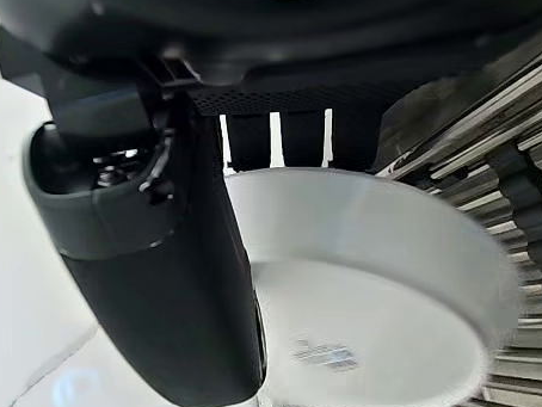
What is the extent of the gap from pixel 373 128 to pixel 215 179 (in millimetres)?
67

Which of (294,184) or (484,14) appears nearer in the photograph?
(484,14)

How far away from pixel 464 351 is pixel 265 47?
14.1 centimetres

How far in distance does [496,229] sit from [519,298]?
35 millimetres

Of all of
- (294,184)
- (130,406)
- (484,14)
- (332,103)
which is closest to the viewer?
(484,14)

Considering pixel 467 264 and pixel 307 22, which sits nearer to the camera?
pixel 307 22

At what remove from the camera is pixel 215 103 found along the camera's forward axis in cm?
7.2

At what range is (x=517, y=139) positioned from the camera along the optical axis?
158 mm

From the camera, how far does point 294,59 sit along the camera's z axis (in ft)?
0.174

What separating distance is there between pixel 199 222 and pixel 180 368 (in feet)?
0.115

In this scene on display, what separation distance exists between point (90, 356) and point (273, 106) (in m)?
0.435

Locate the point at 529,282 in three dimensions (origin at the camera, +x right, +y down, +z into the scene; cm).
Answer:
(11.0, 3.4, 16.0)

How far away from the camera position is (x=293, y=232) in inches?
4.63

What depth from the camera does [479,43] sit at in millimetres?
48

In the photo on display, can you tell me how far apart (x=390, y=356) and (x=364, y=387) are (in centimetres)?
3.0

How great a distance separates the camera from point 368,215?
11.8 centimetres

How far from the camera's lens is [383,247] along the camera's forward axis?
0.388ft

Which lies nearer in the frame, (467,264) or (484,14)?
(484,14)

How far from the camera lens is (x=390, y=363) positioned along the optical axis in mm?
152

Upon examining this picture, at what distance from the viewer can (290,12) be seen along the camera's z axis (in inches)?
1.83

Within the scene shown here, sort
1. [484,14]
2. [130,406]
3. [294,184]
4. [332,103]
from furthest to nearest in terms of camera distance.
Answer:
[130,406], [294,184], [332,103], [484,14]

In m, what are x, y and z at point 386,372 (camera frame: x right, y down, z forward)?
(0.049, 0.072, 0.157)

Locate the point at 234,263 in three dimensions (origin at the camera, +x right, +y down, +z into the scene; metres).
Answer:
(-0.008, 0.012, 0.075)
